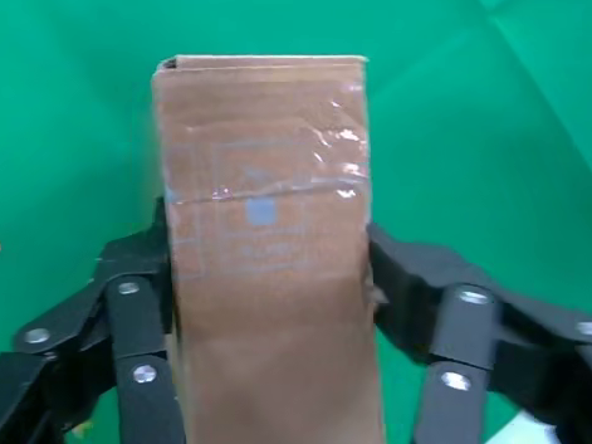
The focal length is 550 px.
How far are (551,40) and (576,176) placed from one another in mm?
108

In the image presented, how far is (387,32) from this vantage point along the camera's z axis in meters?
0.401

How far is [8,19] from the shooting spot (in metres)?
0.322

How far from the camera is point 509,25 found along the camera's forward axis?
43.0 cm

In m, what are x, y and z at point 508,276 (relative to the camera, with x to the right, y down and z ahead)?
(0.162, 0.042, 0.449)

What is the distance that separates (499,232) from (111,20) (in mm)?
325

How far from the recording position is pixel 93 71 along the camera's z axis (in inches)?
13.43

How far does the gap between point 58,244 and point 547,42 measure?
0.391 meters

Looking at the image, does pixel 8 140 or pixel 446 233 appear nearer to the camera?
pixel 8 140

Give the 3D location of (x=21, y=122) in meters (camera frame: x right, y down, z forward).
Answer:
(-0.176, -0.064, 0.330)

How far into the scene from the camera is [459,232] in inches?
17.01

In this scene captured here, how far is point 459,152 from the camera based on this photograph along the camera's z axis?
0.427 metres

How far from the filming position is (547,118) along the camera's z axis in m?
0.449

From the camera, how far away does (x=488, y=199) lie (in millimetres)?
439

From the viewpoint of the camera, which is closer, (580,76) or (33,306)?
(33,306)

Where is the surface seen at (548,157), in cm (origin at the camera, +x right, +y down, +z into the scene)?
(19.4, -5.0, 45.2)

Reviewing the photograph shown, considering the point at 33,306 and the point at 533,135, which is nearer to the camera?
the point at 33,306

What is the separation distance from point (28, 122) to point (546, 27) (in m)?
0.386

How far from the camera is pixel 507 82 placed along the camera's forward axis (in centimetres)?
43.5

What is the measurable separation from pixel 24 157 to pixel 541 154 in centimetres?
38.1

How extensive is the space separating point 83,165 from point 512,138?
318 mm
